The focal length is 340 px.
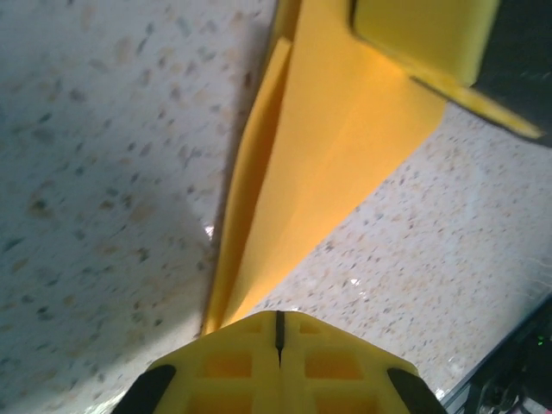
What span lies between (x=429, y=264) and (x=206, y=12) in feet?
0.54

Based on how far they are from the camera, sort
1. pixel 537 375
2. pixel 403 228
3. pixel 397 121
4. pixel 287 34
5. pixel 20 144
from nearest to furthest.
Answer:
1. pixel 20 144
2. pixel 287 34
3. pixel 397 121
4. pixel 403 228
5. pixel 537 375

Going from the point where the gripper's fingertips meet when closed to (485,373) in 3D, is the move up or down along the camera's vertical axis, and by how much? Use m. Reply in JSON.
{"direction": "down", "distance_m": 0.116}

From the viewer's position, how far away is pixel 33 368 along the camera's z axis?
0.08 meters

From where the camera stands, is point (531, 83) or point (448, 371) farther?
point (448, 371)

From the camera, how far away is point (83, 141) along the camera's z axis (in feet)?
0.23

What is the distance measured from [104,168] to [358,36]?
8.1 cm

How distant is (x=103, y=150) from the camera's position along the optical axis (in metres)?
0.07

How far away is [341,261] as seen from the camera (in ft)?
0.44

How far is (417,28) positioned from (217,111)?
0.182ft

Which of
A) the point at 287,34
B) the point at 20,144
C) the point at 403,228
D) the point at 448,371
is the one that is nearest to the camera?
the point at 20,144

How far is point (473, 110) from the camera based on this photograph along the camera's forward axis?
117 mm

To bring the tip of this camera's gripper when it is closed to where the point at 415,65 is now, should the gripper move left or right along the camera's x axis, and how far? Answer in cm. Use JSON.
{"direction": "right", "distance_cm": 3.8}

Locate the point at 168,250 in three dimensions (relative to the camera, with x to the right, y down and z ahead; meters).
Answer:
(-0.029, 0.012, 0.089)

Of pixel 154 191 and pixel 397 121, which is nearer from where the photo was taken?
pixel 154 191

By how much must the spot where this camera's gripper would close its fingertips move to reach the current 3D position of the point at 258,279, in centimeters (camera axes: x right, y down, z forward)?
(-0.7, -1.1, 1.6)

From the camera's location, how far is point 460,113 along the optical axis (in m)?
0.16

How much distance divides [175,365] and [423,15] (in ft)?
0.32

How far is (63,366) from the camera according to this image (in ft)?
0.27

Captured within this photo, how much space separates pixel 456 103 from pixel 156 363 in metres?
0.13

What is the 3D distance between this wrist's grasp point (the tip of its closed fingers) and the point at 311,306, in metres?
0.04

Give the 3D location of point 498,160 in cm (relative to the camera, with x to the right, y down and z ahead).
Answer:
(13.2, -2.7, 19.8)

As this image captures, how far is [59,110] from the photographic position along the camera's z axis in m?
0.07

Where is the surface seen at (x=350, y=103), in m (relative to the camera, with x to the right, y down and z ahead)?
(0.025, -0.034, 0.111)

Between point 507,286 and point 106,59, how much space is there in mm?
329

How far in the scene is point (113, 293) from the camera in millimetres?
83

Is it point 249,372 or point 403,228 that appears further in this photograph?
point 403,228
